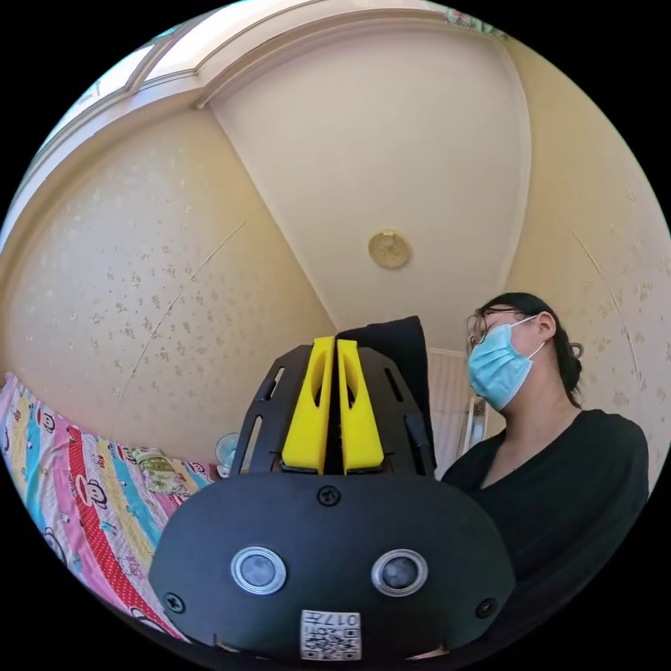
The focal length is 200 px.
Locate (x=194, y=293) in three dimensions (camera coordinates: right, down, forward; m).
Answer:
(-1.118, -0.388, 1.262)

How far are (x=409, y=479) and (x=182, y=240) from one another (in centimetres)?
176.7

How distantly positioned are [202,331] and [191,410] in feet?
2.186

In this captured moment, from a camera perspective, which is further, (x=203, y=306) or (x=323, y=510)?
(x=203, y=306)

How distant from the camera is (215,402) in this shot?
4.946 feet

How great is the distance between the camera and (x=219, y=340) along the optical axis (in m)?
1.508

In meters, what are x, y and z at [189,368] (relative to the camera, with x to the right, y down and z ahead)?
(-1.188, 0.202, 1.293)

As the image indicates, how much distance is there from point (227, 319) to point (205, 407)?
78.8 cm

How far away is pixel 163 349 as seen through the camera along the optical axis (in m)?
1.105

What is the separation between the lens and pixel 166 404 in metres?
1.117

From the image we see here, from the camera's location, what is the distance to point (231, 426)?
1644 mm

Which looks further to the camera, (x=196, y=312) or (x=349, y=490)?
(x=196, y=312)

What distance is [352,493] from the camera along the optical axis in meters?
0.048

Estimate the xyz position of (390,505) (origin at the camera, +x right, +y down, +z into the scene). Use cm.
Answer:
(1.5, 4.7, 4.5)

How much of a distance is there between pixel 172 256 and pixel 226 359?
972 mm

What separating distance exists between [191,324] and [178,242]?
2.102ft

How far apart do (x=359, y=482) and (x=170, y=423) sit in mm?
1821

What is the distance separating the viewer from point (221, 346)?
1.539 metres

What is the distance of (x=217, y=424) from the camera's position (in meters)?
1.521

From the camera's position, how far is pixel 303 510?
43 millimetres
